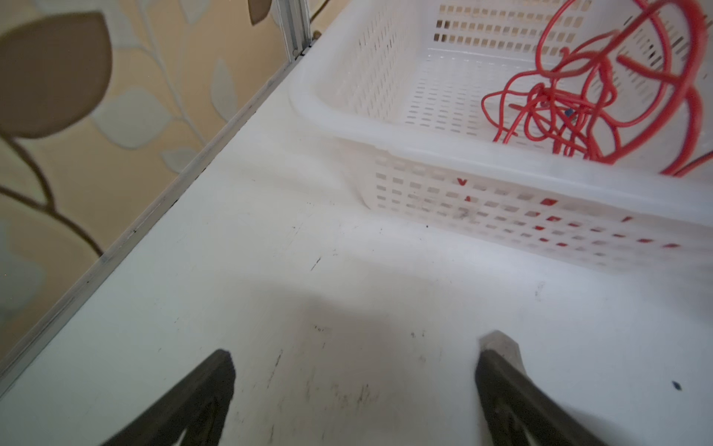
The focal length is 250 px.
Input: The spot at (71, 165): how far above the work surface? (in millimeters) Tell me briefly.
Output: It's 34 millimeters up.
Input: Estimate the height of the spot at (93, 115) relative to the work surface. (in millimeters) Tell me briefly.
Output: Its height is 52 millimeters.
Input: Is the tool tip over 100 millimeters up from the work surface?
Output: no
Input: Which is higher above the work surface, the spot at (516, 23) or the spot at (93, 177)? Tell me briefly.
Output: The spot at (516, 23) is higher.
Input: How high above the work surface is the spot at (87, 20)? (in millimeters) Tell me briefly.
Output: Its height is 100 millimeters.
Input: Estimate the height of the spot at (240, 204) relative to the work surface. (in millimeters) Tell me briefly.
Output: It's 0 millimeters up.
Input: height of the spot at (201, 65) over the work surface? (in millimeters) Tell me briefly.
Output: Its height is 33 millimeters.
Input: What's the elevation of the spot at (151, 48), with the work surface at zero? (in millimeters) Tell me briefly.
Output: It's 68 millimeters up.
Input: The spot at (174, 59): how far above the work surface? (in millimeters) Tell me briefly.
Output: It's 51 millimeters up.
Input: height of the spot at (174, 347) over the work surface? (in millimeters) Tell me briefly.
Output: It's 0 millimeters up.
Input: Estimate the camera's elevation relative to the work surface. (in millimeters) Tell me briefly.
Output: It's 174 millimeters up.
